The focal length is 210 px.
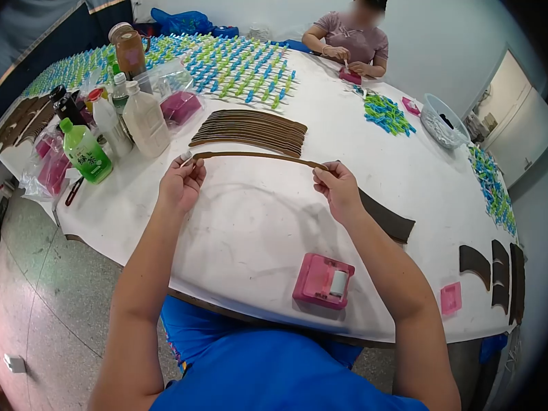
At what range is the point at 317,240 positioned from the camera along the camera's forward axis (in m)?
0.462

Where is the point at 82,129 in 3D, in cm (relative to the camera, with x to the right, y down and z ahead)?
(-43.6, -18.0, 30.6)

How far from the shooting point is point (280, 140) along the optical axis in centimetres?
56.0

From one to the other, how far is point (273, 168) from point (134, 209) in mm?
360

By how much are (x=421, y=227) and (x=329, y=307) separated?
1.272 feet

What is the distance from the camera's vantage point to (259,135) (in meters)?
0.557

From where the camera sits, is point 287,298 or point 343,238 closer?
point 287,298

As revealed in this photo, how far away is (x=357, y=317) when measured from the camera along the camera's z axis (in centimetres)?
39.4

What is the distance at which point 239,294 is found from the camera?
38.7cm

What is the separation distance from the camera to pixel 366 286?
42.6cm

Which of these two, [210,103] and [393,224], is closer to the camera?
[393,224]

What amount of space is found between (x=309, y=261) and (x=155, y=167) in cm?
43.5

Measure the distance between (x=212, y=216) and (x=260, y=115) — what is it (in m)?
0.350

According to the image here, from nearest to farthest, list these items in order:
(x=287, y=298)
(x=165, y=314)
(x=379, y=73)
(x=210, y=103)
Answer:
(x=287, y=298) < (x=165, y=314) < (x=210, y=103) < (x=379, y=73)

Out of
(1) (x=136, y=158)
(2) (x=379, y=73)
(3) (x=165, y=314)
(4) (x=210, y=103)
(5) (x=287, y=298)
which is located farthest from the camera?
(2) (x=379, y=73)

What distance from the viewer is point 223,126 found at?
0.553m

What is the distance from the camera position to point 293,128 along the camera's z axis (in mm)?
592

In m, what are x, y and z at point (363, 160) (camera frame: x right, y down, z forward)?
(0.277, -0.138, 0.596)

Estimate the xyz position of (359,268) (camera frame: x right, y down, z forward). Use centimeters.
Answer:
(19.9, 14.4, 44.0)

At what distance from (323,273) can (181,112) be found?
21.96 inches

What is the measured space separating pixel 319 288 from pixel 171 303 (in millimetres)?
364

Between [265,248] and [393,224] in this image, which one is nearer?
[265,248]

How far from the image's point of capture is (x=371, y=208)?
1.720ft
